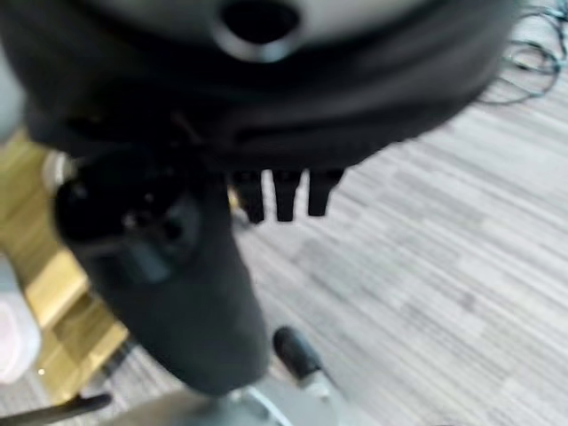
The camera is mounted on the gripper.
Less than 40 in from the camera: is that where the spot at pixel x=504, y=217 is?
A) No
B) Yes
B
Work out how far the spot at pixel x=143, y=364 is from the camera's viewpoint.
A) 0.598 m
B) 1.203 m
A
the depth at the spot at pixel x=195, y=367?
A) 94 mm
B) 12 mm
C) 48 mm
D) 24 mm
A
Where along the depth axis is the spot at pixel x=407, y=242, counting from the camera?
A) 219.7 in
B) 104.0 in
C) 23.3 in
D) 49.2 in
C
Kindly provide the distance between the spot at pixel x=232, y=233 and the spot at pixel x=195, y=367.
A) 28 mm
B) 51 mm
B
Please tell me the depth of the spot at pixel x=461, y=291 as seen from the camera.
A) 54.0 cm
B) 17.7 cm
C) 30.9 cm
A
